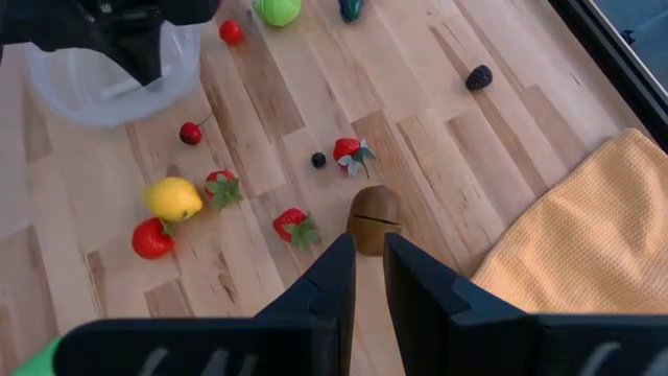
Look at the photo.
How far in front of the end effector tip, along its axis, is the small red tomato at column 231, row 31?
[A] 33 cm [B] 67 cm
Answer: A
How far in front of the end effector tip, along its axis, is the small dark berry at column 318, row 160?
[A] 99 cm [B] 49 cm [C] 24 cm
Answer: C
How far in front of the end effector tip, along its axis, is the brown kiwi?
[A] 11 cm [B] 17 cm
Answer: B
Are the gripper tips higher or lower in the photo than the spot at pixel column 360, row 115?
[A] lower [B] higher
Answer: A
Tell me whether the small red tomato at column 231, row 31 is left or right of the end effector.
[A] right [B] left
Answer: B
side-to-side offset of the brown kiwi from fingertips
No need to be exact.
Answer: 2 cm right
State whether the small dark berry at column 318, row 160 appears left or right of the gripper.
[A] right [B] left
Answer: B
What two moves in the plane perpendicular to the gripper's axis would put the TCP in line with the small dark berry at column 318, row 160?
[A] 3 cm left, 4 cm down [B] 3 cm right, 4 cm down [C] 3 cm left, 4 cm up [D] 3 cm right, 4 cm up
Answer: A
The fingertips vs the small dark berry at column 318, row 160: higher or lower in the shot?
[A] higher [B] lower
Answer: B
